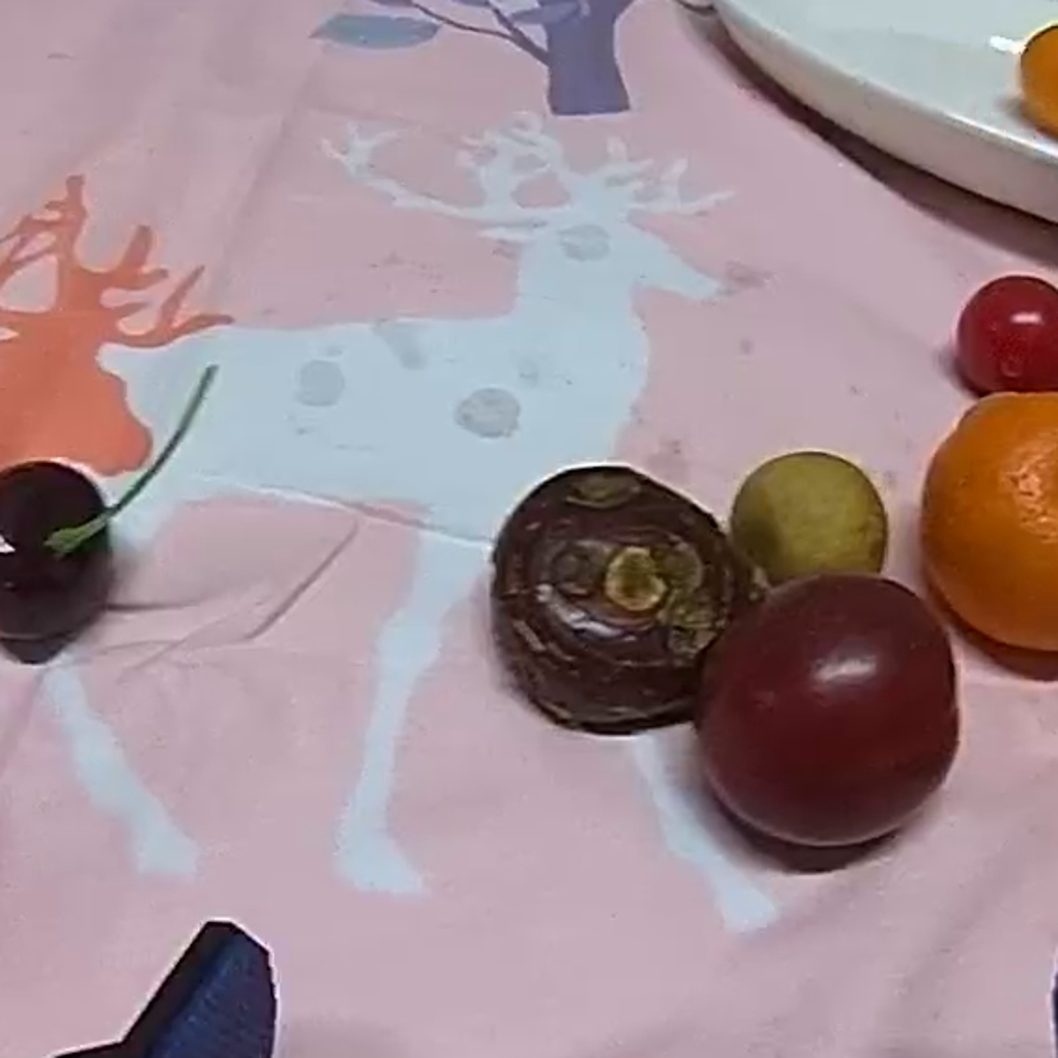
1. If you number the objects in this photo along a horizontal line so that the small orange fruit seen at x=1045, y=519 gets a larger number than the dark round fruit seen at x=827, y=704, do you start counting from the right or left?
left
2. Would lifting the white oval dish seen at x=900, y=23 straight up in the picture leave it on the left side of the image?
no
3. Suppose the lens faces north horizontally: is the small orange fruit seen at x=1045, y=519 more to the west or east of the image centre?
east
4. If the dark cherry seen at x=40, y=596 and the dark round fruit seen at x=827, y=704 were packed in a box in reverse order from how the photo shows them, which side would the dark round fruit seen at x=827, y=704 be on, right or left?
left
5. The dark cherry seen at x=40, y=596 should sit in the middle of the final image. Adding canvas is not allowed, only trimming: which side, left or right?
right
